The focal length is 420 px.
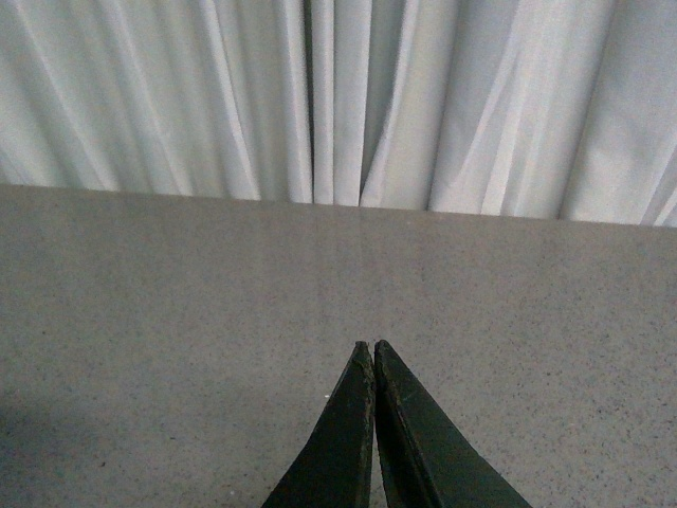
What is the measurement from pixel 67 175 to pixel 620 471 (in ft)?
2.807

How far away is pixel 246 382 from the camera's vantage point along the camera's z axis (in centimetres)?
38.0

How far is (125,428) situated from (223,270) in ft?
0.732

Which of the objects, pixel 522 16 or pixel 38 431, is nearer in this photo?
pixel 38 431

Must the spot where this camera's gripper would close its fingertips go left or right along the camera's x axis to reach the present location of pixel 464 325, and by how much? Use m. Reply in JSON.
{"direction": "right", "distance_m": 0.122}

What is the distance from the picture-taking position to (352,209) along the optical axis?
0.654m

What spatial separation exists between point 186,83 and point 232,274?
0.970 ft

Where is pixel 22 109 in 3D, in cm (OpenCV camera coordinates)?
(-50.4, -23.8, 66.4)

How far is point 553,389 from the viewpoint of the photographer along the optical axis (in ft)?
1.197

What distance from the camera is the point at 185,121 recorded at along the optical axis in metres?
0.635

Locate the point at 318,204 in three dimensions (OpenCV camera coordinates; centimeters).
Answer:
(-3.2, -8.6, 66.9)

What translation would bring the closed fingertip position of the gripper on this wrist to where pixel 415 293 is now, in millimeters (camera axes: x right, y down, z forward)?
(79, 17, 379)

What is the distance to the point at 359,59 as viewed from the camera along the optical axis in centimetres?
50.4

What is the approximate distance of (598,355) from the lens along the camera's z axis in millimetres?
397

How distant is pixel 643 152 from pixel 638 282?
6.45 inches

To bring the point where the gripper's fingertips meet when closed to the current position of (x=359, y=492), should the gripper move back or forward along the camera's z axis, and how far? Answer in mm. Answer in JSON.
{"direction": "back", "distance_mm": 42}

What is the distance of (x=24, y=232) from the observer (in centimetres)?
61.5

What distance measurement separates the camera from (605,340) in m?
0.412

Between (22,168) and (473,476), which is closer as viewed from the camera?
(473,476)

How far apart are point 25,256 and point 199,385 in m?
0.364

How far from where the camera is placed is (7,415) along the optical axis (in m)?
0.356

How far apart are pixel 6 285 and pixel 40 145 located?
316 millimetres

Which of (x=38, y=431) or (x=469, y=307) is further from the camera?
(x=469, y=307)

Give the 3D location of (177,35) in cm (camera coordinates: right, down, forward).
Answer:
(-21.8, -30.1, 56.3)

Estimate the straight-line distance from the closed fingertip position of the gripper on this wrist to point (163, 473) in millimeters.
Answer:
287

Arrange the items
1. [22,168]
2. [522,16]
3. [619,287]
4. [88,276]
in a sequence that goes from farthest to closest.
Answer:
[22,168], [88,276], [619,287], [522,16]

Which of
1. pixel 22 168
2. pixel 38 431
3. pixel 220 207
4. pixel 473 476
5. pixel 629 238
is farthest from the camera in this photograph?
pixel 22 168
